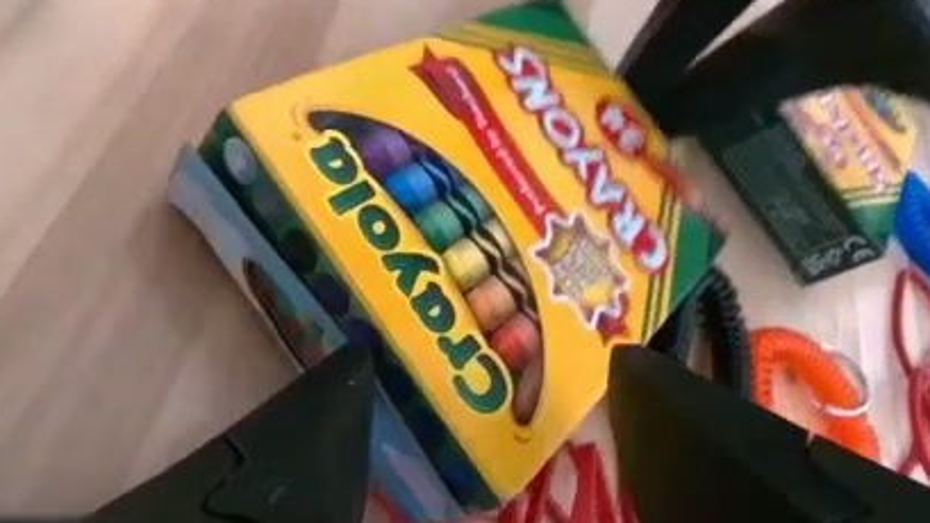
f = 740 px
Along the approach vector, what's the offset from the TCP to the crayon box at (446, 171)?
24 millimeters
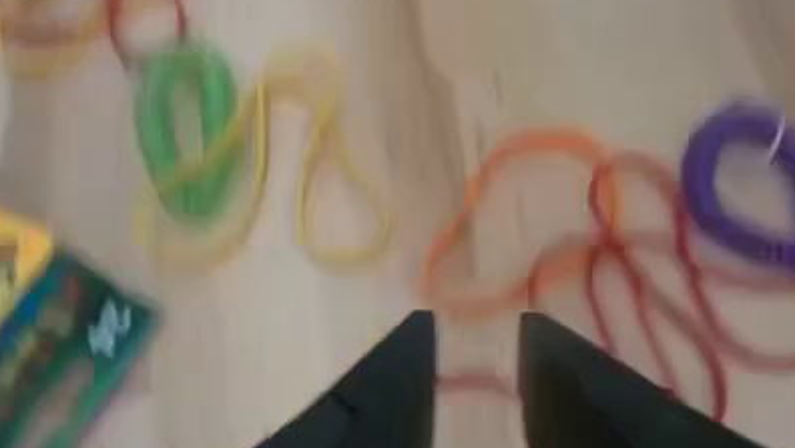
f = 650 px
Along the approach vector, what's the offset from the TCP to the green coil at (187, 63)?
124 millimeters
